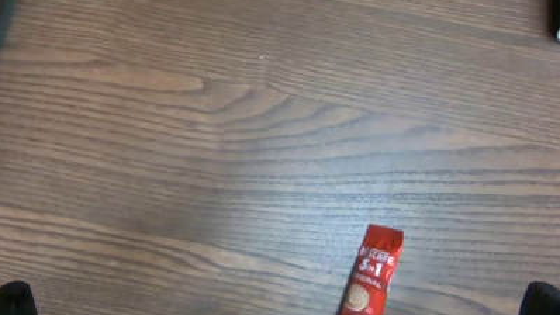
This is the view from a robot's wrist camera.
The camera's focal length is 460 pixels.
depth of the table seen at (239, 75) 35.6 cm
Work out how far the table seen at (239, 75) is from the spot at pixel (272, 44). 3.7 cm
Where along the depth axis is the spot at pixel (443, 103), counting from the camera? 36.5 cm
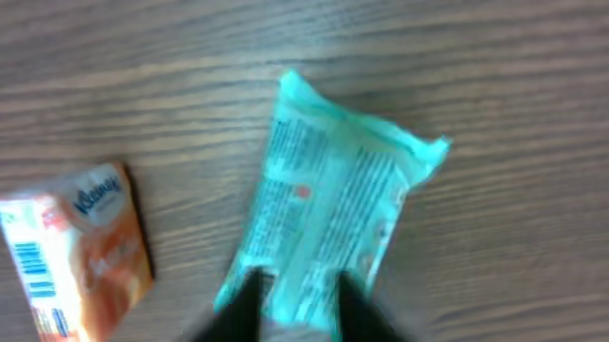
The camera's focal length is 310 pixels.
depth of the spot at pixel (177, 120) 15.9 cm
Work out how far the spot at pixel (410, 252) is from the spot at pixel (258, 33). 14.1 cm
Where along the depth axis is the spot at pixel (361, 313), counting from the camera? 6.5 cm
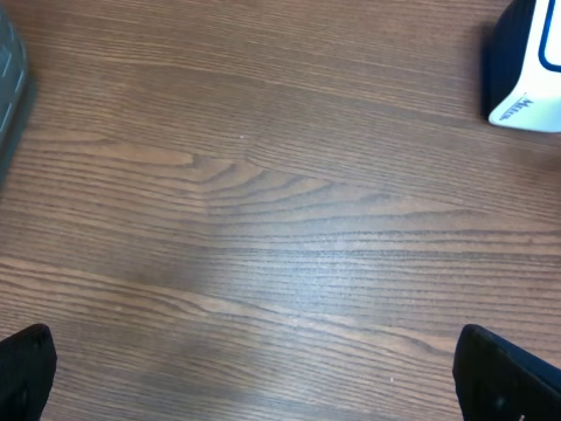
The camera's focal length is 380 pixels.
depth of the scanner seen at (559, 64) 34.2 cm
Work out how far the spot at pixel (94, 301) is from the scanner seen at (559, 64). 44.5 cm
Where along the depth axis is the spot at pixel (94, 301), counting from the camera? 30.8 cm
